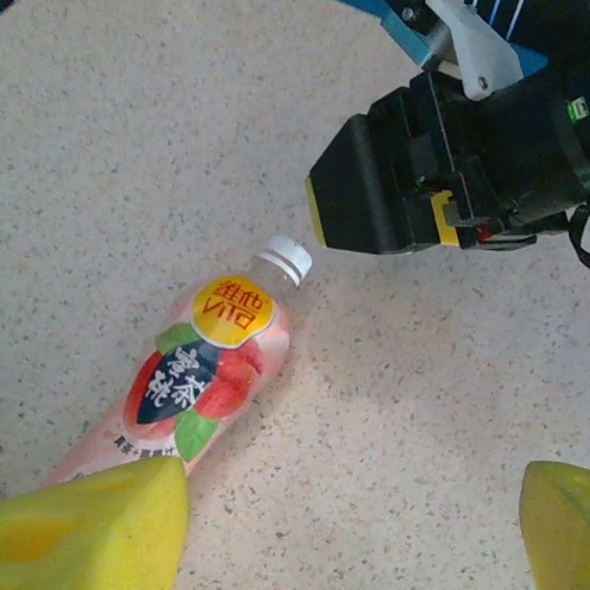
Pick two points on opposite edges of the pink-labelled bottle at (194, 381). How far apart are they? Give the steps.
Real span ~ 5.7 cm
Edges: (148, 347), (239, 414)
Span in the image = sqrt((239 - 148)**2 + (414 - 347)**2) = 113 px
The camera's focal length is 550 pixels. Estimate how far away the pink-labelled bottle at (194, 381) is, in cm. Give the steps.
Distance from the camera = focal length * real span / span in the image = 550 * 5.7 / 113 = 27.7 cm
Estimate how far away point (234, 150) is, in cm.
40.2
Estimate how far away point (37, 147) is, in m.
0.395
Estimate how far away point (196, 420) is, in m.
0.261
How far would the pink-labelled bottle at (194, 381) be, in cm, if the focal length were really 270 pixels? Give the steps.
Distance from the camera = focal length * real span / span in the image = 270 * 5.7 / 113 = 13.6 cm
